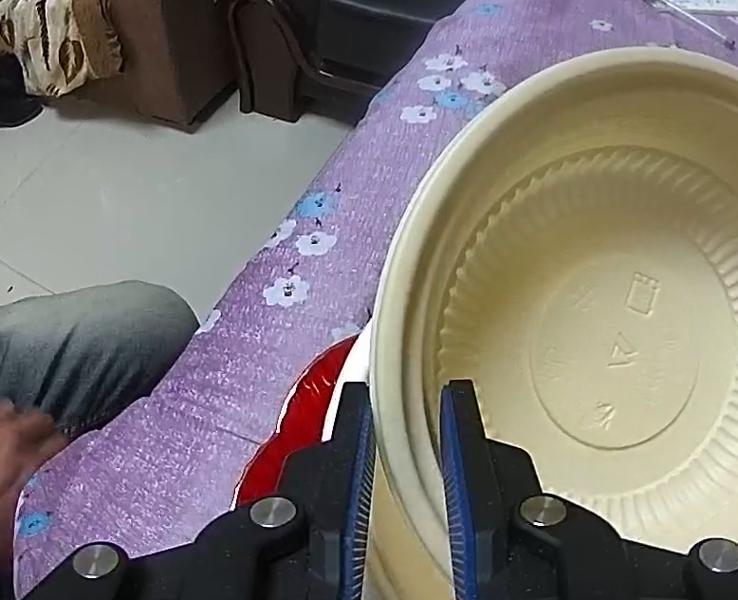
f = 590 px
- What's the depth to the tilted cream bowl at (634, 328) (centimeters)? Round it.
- 16 centimeters.
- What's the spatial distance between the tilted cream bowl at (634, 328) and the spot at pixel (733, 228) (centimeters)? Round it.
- 4 centimeters.
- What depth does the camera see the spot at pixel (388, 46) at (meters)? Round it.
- 1.15 meters.
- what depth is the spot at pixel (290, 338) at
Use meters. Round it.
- 0.25 meters.
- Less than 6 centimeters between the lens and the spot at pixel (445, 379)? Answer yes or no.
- No.
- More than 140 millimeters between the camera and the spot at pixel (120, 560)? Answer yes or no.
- No.
